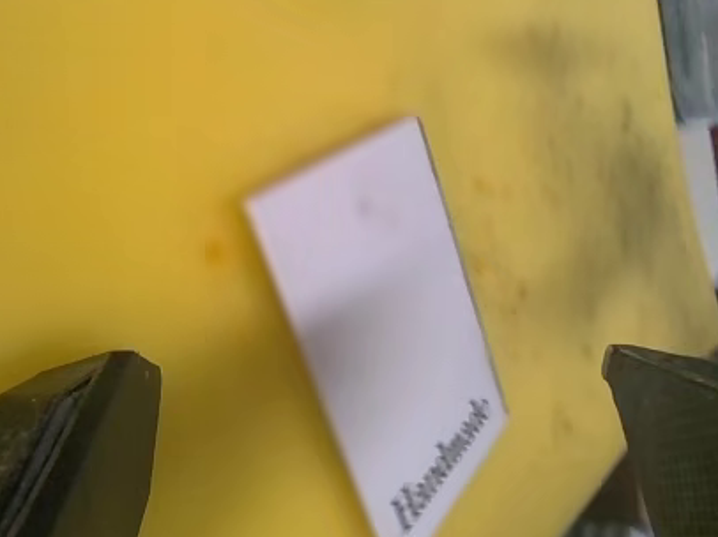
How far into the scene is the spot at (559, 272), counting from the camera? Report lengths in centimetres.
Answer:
25.4
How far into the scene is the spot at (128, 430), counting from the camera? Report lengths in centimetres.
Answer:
8.4
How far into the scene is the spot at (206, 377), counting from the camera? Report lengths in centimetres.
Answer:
11.4
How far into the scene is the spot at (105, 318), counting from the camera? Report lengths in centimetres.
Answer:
9.9
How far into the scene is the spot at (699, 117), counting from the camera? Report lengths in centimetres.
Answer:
44.4
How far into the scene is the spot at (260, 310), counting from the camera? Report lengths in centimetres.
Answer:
12.7
